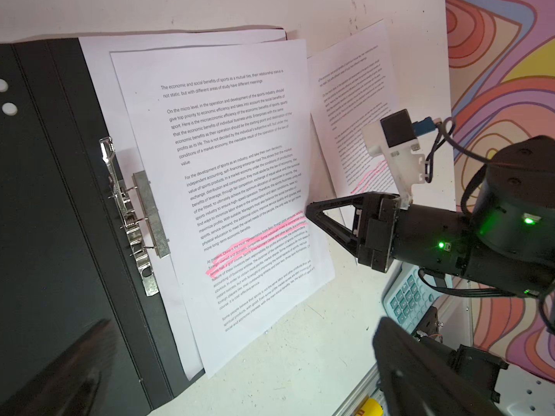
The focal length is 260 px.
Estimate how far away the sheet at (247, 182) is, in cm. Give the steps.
Actual size ≈ 29.9 cm
Endpoints: (207, 47), (285, 312)
Apparent size = √((285 - 207)² + (312 - 47)²) = 276 px
Distance = focal length · actual size / apparent size = 260 · 29.9 / 276 = 28.2 cm
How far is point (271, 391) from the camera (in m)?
0.330
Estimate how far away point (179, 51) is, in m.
0.237
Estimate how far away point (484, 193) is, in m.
0.192
